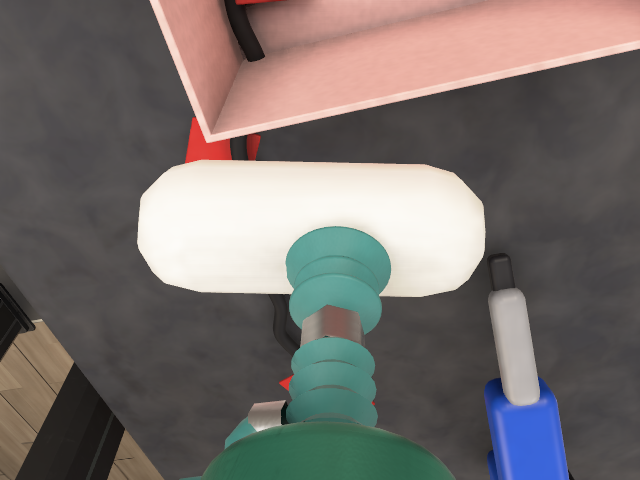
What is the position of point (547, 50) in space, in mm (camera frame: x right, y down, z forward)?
(104, -86, 240)

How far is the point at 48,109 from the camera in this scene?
0.38 m

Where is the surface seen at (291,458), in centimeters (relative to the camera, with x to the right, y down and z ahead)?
(-0.4, 2.7, 6.5)

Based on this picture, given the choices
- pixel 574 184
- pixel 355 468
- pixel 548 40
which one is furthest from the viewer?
pixel 574 184

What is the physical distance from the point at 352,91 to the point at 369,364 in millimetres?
184

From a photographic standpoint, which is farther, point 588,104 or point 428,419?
point 428,419

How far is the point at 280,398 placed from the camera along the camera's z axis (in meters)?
0.56

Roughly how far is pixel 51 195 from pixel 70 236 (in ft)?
0.13

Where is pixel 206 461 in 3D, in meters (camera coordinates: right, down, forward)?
(-0.138, 0.269, 0.639)

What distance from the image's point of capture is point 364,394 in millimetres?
94

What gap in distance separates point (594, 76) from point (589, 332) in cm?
25.4

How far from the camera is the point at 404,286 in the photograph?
0.420 ft

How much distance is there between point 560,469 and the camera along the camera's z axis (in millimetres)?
437

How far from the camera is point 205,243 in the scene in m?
0.12

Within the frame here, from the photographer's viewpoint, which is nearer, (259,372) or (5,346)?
(259,372)

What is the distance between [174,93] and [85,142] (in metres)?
0.08

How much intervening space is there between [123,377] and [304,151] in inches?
12.79

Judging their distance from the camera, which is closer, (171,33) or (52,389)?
(171,33)

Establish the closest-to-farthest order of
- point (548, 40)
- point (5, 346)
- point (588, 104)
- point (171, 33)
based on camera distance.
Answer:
point (171, 33) → point (548, 40) → point (588, 104) → point (5, 346)

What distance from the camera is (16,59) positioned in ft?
1.16

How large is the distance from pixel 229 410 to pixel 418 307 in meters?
0.25

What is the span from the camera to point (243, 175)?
0.13 meters

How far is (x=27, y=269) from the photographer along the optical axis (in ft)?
1.52
